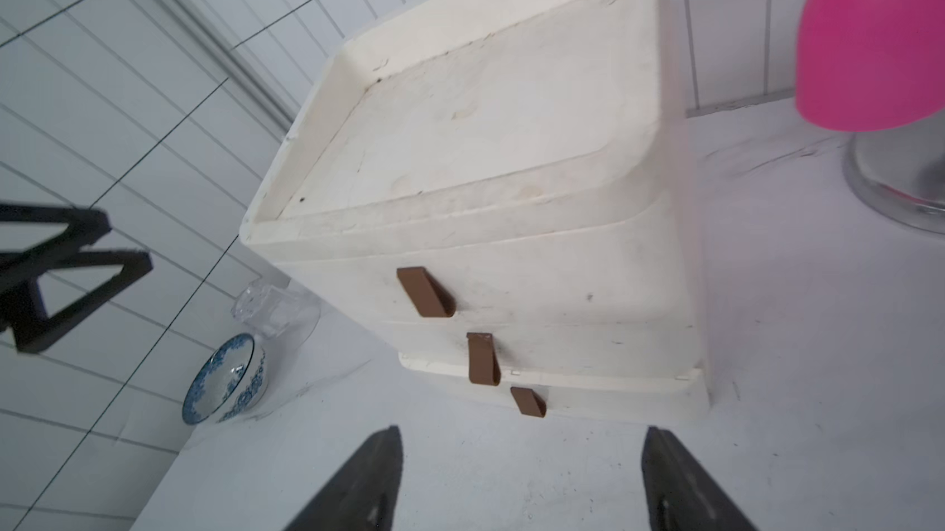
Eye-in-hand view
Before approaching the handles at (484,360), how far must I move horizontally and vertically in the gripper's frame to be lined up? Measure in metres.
0.03 meters to the left and 0.09 meters down
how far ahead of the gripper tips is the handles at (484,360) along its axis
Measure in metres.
0.13 meters
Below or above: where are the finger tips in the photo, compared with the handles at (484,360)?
below
